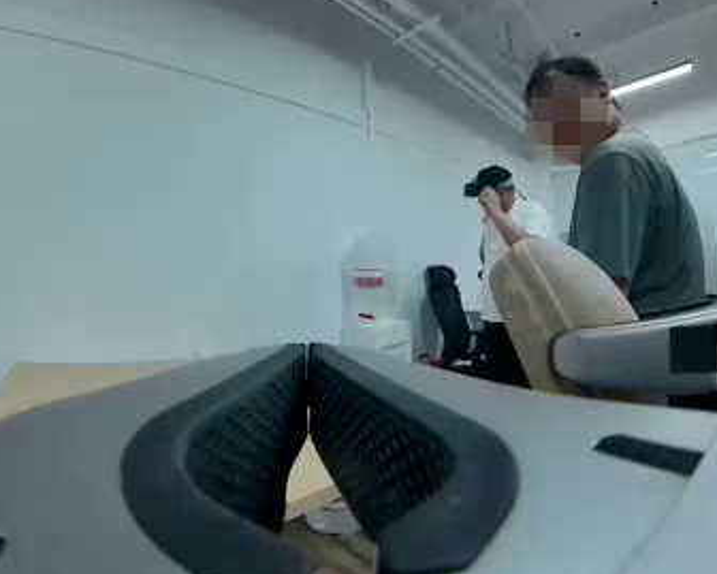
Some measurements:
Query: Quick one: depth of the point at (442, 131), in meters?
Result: 3.358 m
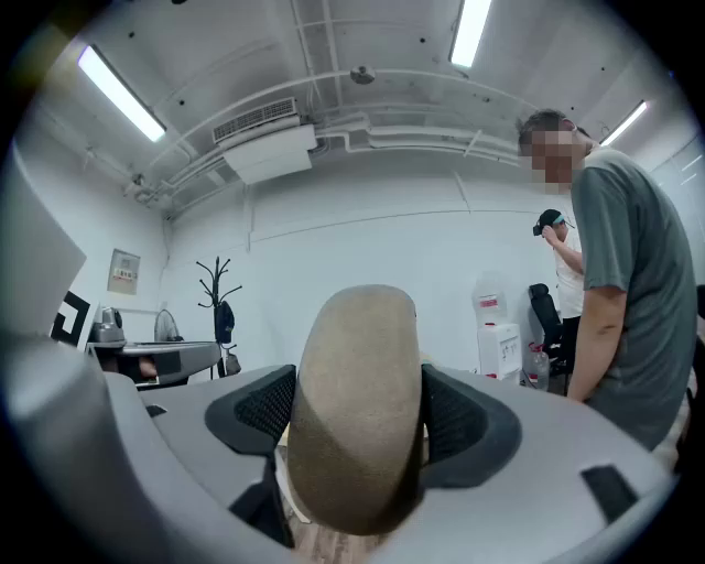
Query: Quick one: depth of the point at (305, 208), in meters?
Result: 2.064 m
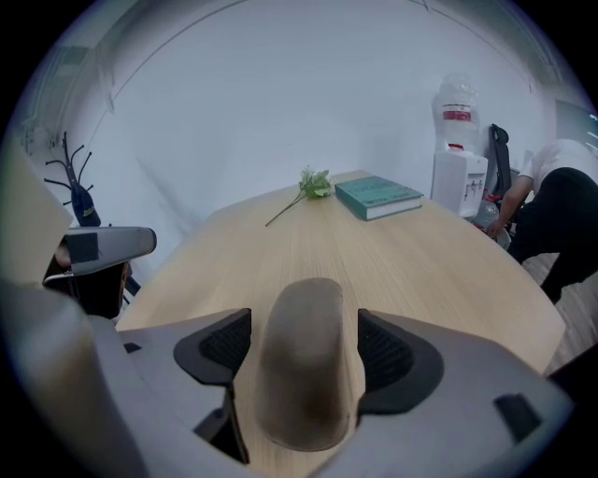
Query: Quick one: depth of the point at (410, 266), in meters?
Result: 0.193 m
